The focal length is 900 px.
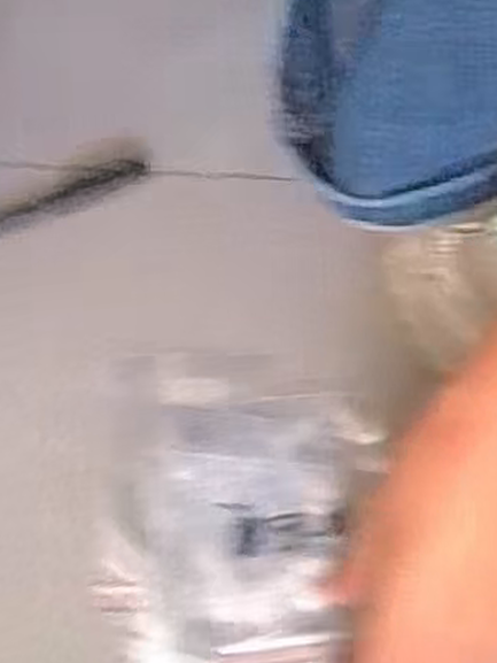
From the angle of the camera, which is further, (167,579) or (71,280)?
(71,280)

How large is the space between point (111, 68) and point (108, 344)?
16.4 centimetres

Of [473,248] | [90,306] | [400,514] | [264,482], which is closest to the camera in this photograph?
[400,514]

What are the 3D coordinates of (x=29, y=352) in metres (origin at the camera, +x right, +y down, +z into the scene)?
(-0.098, 0.008, 0.427)

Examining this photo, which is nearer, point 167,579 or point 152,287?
point 167,579

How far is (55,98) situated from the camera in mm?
480

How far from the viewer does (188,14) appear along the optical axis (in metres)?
0.492

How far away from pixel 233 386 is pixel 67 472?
3.07 inches

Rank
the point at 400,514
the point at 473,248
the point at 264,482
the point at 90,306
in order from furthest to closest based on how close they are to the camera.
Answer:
the point at 90,306
the point at 264,482
the point at 473,248
the point at 400,514

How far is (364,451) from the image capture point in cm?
38.4

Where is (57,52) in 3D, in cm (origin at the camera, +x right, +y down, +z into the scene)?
(-10.5, -15.2, 48.7)

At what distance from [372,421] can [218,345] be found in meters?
0.080

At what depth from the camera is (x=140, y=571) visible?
0.388m

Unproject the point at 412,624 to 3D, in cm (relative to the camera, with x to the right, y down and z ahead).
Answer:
(5.4, 9.4, 30.6)

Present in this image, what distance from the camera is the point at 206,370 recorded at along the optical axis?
0.416 metres

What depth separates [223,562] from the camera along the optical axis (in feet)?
1.258

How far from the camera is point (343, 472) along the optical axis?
38.4 cm

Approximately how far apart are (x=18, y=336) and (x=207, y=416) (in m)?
0.096

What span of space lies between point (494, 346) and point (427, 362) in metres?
0.097

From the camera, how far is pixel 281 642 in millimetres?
370

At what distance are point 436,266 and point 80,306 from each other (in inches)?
6.66

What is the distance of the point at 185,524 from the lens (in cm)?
39.1

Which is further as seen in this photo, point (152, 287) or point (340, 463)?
point (152, 287)
